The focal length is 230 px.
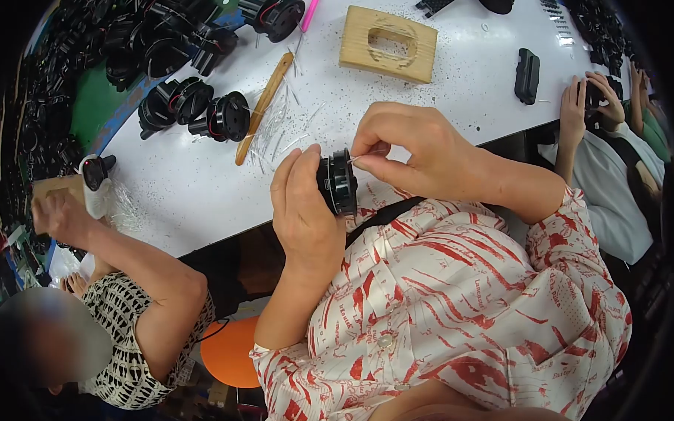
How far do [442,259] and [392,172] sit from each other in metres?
0.09

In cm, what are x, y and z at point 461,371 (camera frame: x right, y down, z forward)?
(9.2, 11.6, 11.6)

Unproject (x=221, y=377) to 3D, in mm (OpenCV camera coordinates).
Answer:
(-422, 614, 591)

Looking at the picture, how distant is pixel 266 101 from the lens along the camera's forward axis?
0.28 m

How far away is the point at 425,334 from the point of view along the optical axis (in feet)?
0.45

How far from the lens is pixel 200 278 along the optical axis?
325 mm

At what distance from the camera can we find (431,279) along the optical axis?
180 millimetres

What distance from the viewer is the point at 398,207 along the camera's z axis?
294mm

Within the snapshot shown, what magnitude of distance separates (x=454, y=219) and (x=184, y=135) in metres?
0.41

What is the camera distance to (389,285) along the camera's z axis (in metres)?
0.20

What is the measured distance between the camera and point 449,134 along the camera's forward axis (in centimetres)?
14.9

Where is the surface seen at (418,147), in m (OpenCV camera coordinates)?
(0.058, -0.045, 0.151)

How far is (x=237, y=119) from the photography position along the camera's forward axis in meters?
0.26

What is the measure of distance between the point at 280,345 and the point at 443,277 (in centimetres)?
25.2

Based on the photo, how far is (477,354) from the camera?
114mm

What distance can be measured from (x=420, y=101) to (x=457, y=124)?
0.241ft

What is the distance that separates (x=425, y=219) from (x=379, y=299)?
114mm

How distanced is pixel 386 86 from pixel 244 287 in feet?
2.25
